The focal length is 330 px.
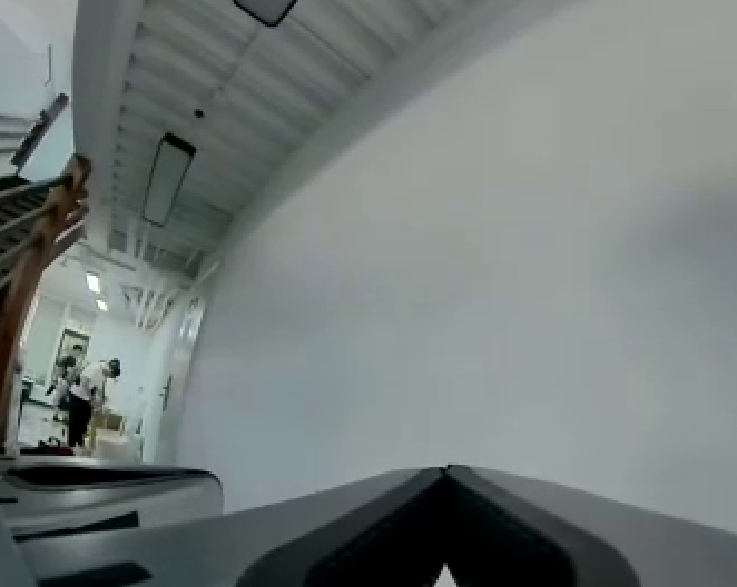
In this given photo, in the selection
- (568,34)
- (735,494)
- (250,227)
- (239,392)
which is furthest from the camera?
(250,227)

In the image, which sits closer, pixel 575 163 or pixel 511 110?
pixel 575 163

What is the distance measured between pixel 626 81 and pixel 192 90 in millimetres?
2098

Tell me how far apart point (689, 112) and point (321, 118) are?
1.777 meters

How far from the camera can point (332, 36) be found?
4.264 ft

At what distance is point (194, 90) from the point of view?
171.2 centimetres

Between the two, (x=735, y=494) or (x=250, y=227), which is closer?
(x=735, y=494)

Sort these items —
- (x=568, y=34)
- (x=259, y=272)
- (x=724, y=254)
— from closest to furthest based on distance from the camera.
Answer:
(x=724, y=254) < (x=568, y=34) < (x=259, y=272)

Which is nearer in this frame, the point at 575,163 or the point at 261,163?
the point at 575,163

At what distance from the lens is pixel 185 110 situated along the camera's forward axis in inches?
73.69

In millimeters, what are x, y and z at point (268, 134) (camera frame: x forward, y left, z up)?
(1963, 633, 956)

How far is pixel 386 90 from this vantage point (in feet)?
4.025

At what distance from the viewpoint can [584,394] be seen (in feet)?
1.108

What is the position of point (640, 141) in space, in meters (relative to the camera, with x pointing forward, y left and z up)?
(0.365, -0.387, 0.235)

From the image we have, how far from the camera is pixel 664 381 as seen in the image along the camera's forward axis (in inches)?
10.47

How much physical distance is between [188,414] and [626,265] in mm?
2486

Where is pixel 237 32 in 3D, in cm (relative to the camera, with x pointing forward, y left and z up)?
(134.8, 66.6, 120.1)

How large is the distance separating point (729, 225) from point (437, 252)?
1.596 feet

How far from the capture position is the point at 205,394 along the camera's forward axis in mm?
1818

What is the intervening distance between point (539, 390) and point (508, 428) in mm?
69

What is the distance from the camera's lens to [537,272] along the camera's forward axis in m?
0.448

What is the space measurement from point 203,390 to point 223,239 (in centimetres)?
159.7

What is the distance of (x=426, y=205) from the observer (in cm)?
72.9
